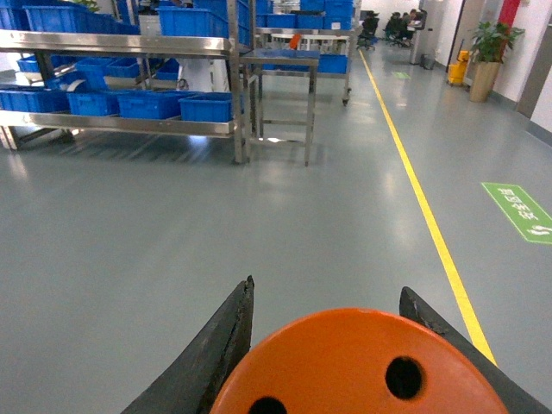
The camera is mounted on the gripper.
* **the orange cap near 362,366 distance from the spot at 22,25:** 3117 millimetres.
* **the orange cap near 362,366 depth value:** 60 millimetres.
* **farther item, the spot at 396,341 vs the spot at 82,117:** The spot at 82,117.
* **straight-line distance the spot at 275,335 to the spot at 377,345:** 19 millimetres.
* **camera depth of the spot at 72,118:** 2520 millimetres.
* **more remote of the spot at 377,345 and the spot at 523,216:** The spot at 523,216.
